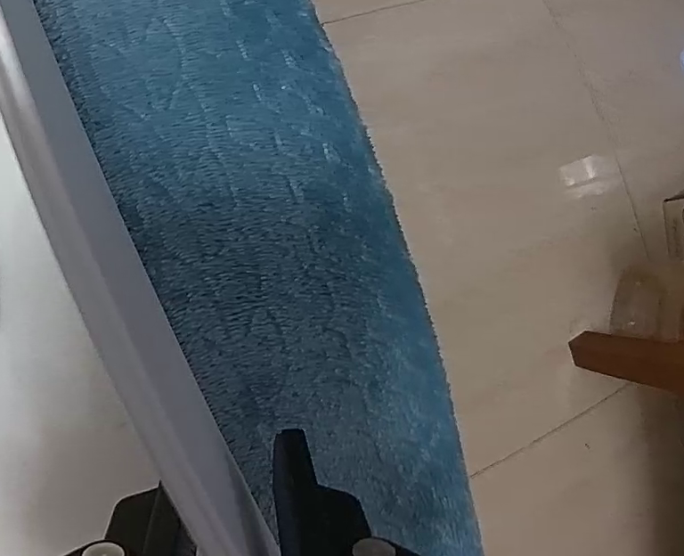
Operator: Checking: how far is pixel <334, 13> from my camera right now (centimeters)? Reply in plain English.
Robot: 83.3 centimeters or so.
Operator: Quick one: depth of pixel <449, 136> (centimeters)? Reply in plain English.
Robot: Close to 86.4 centimeters.
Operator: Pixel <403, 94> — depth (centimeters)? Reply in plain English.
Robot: I'd say 85.1 centimeters.
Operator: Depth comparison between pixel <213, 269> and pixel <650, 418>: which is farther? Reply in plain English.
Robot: pixel <650, 418>
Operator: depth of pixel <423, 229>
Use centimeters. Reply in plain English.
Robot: I'd estimate 84.8 centimeters.
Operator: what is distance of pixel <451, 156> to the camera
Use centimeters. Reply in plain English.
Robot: It's roughly 86.3 centimeters from the lens.
